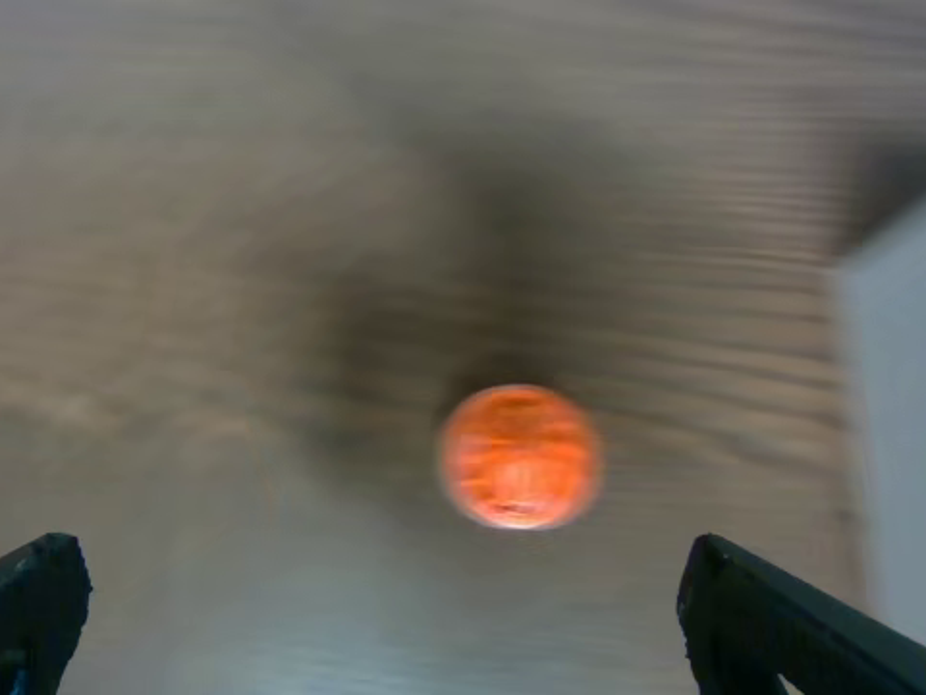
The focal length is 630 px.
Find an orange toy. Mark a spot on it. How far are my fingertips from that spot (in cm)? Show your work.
Where the fingertips would meet: pixel (367, 571), depth ≈ 9.5 cm
Orange toy: pixel (519, 450), depth ≈ 22.4 cm
Ahead = object depth - fingertip depth = 22.4 - 9.5 = 12.9 cm
Right of the fingertips ≈ 5.3 cm
Down from the fingertips ≈ 0.3 cm
Total distance = sqrt(ahead^2 + right^2 + down^2) = sqrt(12.9^2 + 5.3^2 + 0.3^2) = 13.9 cm
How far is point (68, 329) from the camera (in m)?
0.279
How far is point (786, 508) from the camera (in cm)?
23.5
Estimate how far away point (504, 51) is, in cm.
30.5
